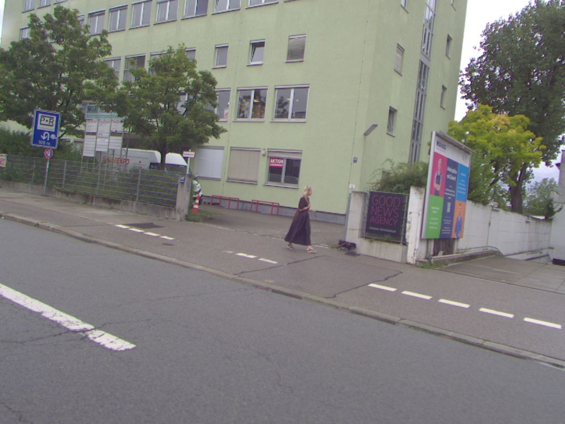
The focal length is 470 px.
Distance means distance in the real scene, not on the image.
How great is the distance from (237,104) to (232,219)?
10.6m

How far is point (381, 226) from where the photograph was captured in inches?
496

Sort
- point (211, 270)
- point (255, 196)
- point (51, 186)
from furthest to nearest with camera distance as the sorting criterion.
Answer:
point (255, 196) → point (51, 186) → point (211, 270)

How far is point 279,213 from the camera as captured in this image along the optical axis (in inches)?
1005

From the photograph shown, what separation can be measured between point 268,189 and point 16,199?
40.0ft

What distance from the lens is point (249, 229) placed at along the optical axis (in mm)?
16392

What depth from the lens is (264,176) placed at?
2621 centimetres

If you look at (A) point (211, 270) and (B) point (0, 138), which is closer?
(A) point (211, 270)

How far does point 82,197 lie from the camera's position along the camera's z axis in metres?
20.0

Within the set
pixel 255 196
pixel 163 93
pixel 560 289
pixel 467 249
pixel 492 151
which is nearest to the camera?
pixel 560 289

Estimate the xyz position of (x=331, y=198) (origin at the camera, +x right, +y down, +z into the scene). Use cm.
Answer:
(248, -65, 2369)

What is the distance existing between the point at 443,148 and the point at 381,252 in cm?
314

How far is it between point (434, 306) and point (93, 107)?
60.6 feet

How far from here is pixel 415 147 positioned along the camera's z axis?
93.8ft

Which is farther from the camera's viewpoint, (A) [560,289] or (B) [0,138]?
(B) [0,138]

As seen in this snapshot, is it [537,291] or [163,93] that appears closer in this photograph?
[537,291]

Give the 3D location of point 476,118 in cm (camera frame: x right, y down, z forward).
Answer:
(817, -377, 1952)

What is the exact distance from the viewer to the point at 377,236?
42.5 ft

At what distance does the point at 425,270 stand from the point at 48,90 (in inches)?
758

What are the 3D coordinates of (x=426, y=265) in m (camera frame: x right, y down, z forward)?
(3.61, 1.28, 11.72)

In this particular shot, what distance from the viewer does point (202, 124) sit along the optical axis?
59.4 ft

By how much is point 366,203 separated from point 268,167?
45.1ft

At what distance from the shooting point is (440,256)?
1315 centimetres
